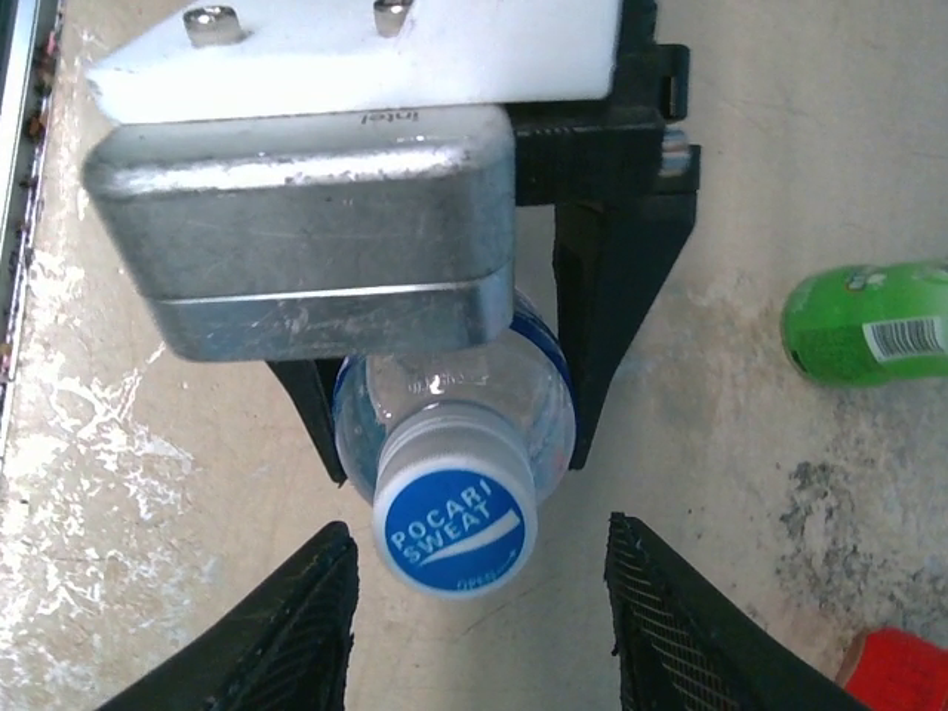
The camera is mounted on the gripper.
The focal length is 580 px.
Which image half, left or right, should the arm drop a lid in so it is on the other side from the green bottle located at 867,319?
left
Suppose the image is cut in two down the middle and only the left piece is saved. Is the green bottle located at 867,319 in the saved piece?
no
